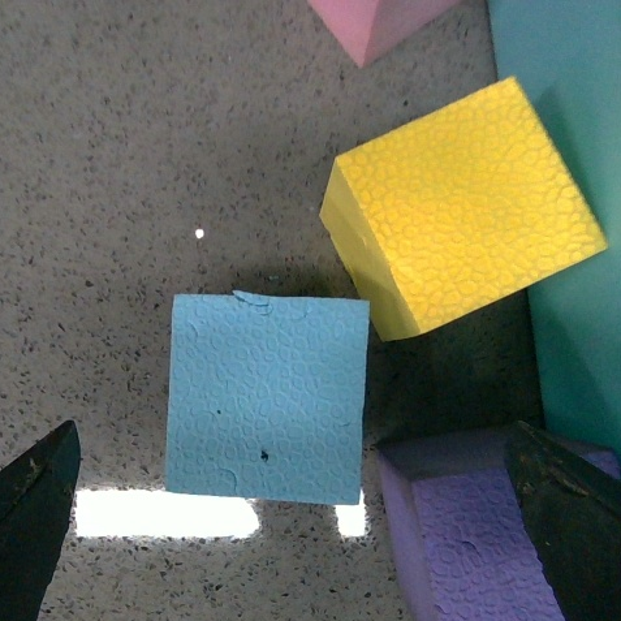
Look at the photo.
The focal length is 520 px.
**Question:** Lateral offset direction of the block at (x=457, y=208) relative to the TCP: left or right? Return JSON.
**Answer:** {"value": "right"}

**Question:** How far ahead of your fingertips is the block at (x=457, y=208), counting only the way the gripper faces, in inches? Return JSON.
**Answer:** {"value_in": 2.7}

